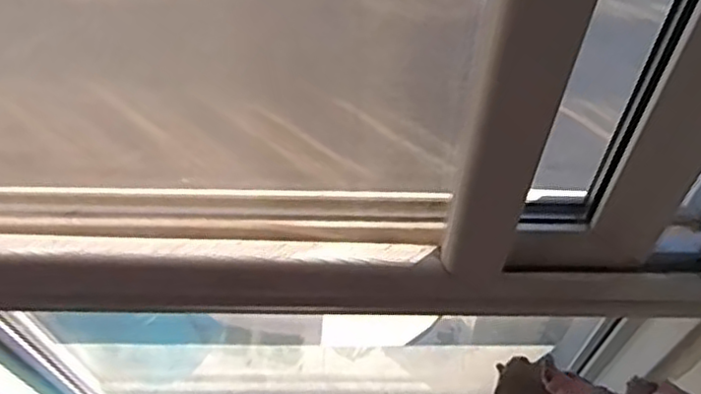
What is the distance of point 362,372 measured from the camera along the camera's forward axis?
1025mm

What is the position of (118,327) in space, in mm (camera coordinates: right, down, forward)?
(-359, 206, 1119)

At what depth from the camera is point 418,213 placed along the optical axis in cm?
48.8

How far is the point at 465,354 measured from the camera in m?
1.072

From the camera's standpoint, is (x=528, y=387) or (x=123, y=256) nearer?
(x=123, y=256)

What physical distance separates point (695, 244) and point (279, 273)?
32.0cm

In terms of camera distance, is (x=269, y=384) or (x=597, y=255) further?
(x=269, y=384)

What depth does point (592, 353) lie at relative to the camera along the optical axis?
0.743m

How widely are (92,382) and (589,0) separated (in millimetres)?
939

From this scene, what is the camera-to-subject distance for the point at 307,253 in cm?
48.9

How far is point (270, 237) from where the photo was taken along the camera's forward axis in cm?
49.7

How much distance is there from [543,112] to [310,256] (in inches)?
8.25

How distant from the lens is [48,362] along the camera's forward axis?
0.911 metres

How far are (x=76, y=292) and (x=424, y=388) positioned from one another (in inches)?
23.36

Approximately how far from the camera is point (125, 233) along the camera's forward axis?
0.503 m

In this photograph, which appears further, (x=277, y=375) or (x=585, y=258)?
(x=277, y=375)

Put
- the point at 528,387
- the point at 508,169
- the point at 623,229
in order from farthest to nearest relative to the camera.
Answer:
1. the point at 528,387
2. the point at 623,229
3. the point at 508,169

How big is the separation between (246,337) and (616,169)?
0.756 m

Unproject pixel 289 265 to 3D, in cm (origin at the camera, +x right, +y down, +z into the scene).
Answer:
(-4.1, 4.9, 49.4)

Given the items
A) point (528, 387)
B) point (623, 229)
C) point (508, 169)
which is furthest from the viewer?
point (528, 387)

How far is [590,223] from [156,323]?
81.6 cm

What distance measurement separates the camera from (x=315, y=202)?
1.655 ft

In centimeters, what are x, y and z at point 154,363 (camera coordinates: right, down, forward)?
(-29.4, 25.4, 107.3)
